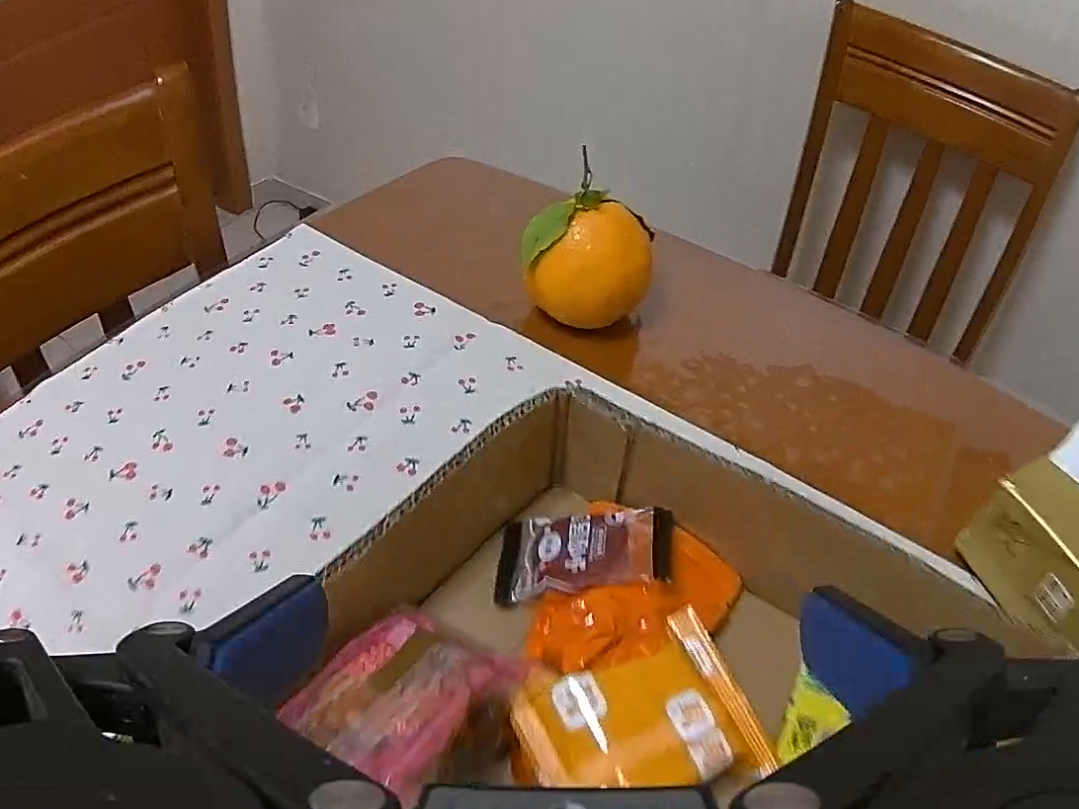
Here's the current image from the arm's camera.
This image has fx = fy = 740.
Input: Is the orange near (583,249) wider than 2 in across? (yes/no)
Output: yes
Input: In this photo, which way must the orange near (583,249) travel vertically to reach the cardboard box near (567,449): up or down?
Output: down
